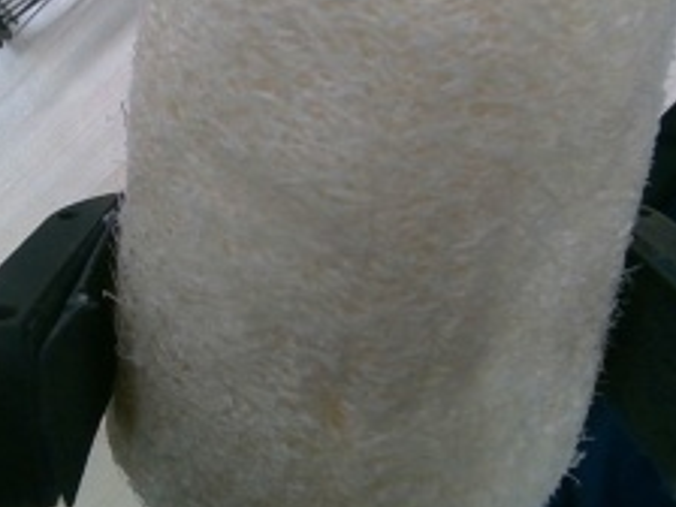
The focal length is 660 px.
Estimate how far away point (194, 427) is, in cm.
7.2
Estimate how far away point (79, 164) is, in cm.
24.0
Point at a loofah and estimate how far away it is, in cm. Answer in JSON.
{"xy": [399, 179], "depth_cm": 5.9}
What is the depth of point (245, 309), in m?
0.07
